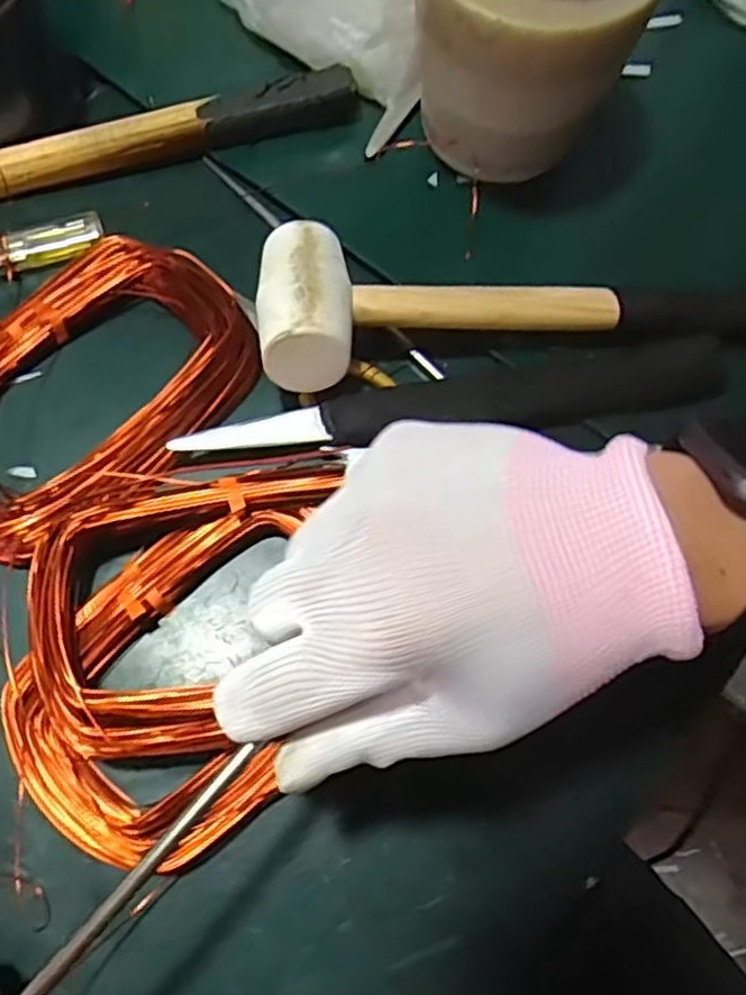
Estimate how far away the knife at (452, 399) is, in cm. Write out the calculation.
Edges: (172, 452), (725, 363)
True span parallel to the image plane ≈ 27.1 cm
Apparent span = √((725 - 172)² + (452 - 363)²) = 560 px
Focal length ≈ 740 px
Distance from the camera = focal length · true span / apparent span = 740 · 27.1 / 560 = 35.8 cm
